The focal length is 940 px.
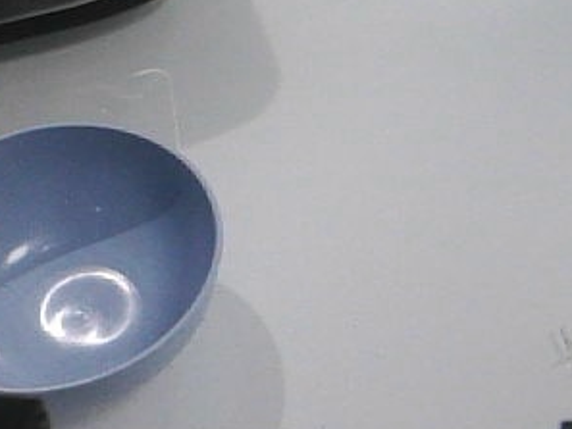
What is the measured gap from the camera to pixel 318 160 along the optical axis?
481mm

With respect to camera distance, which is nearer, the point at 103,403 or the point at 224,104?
the point at 103,403

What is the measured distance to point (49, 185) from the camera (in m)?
0.432

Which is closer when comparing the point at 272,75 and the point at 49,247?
the point at 49,247

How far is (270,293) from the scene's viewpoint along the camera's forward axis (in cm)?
43.2

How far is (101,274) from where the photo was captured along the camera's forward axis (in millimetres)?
434

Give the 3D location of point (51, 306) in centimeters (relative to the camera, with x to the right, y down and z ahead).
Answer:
(-10.5, 4.1, 42.4)

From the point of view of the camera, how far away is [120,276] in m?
0.434

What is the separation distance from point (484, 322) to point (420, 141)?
11.2 centimetres

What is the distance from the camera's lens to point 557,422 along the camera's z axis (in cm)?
38.4

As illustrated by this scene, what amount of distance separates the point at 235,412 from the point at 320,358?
44 mm

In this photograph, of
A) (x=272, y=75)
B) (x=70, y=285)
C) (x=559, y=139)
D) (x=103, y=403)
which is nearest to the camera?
(x=103, y=403)

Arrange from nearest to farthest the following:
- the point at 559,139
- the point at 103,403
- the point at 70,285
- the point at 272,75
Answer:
the point at 103,403
the point at 70,285
the point at 559,139
the point at 272,75

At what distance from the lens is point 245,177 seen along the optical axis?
47.6 centimetres

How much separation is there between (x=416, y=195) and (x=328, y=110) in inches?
2.91

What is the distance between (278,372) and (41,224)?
12.9 centimetres

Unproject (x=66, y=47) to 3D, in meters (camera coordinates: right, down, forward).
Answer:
(-0.123, -0.094, 0.542)

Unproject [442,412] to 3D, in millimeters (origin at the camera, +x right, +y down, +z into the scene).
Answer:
(65, 83, 391)

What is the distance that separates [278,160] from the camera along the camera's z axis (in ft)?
1.584

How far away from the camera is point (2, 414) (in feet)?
0.342

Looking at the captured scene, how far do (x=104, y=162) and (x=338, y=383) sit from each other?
0.144 metres

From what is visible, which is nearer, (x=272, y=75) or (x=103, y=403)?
(x=103, y=403)

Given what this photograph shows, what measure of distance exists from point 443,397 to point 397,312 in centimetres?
4.6
